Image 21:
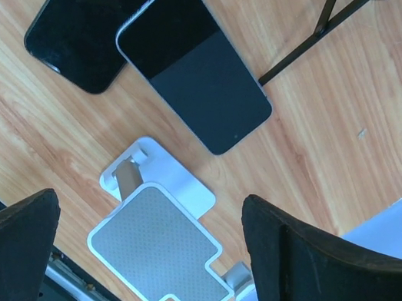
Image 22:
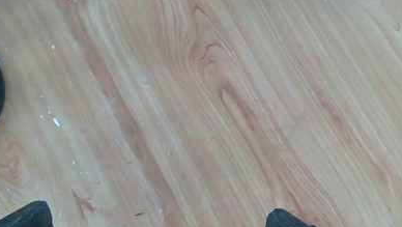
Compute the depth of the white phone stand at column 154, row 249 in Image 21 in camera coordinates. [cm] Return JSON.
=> {"value_cm": 20.9}
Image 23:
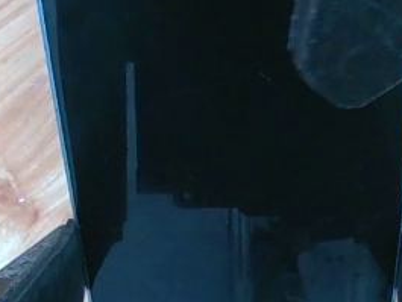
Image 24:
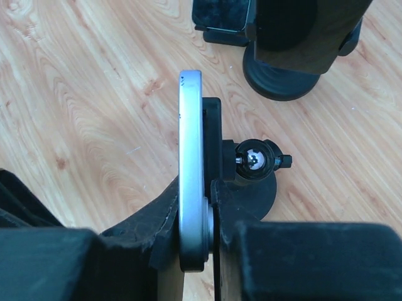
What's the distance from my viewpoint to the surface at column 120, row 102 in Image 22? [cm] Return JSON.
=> {"value_cm": 38.9}
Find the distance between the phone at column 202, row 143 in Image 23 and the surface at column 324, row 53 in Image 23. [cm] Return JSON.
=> {"value_cm": 5.2}
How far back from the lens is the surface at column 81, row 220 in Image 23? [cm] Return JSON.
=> {"value_cm": 14.2}
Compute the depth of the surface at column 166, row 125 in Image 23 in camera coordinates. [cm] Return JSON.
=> {"value_cm": 12.9}
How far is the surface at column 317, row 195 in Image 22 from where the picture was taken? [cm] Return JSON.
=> {"value_cm": 39.2}
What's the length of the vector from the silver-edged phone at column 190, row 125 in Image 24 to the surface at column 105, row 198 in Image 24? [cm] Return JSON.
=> {"value_cm": 31.6}
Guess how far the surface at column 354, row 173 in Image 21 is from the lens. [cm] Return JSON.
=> {"value_cm": 39.4}
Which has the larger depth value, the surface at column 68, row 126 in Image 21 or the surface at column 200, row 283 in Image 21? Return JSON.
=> {"value": "surface at column 68, row 126 in Image 21"}
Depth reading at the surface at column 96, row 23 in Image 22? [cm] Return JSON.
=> {"value_cm": 41.2}
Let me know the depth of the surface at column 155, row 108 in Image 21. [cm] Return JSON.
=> {"value_cm": 28.7}
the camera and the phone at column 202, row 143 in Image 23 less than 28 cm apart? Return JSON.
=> {"value": true}
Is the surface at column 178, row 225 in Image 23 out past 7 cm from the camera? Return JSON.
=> {"value": true}
